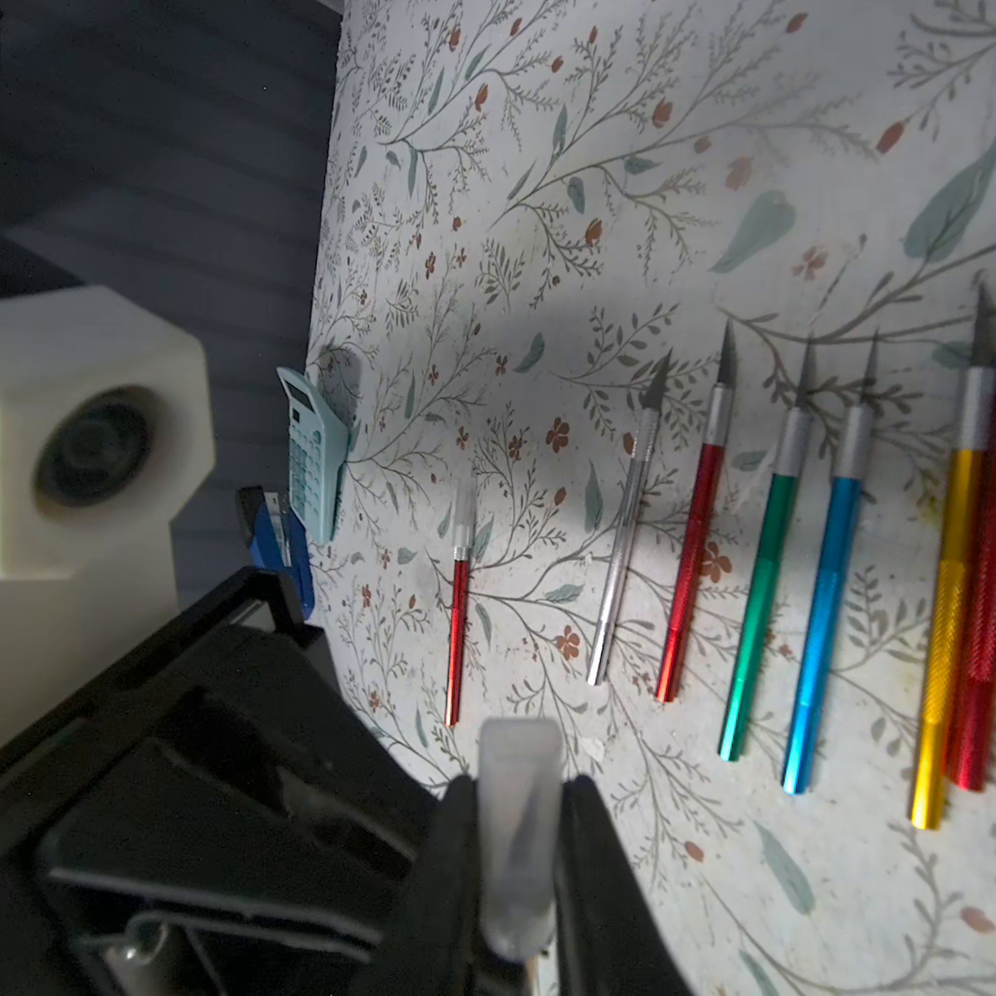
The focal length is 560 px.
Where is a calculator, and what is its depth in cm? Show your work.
Location: (318, 437)
Edges: (311, 383), (325, 544)
Size in the image = √((325 − 311)² + (544 − 383)²) = 162 px
Physical size ≈ 13.8 cm
Distance from the camera = focal length × physical size ÷ size in the image = 560 × 13.8 ÷ 162 = 47.7 cm
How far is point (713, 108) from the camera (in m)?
0.22
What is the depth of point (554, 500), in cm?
28.0
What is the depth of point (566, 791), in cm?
8.8
